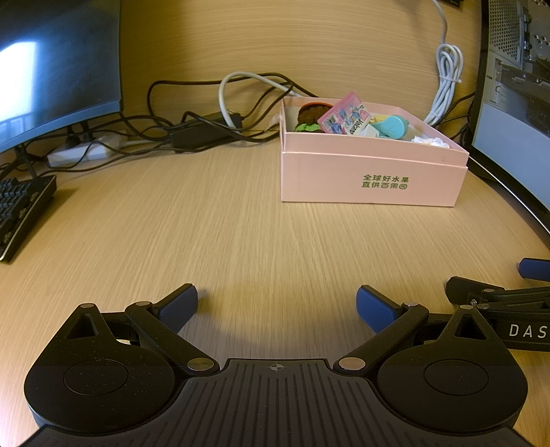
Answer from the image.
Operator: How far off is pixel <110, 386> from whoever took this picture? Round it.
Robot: 0.04 metres.
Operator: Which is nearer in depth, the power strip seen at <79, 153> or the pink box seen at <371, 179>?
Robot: The pink box.
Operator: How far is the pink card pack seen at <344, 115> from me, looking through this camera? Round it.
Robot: 0.26 metres.
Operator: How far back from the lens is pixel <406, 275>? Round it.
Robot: 0.17 metres.
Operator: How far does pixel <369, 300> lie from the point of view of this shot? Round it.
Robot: 0.13 metres.
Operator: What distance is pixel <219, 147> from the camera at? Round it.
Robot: 0.36 metres.
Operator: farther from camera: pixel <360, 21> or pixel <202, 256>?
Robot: Pixel <360, 21>.
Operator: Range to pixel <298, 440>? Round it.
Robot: 0.04 metres.
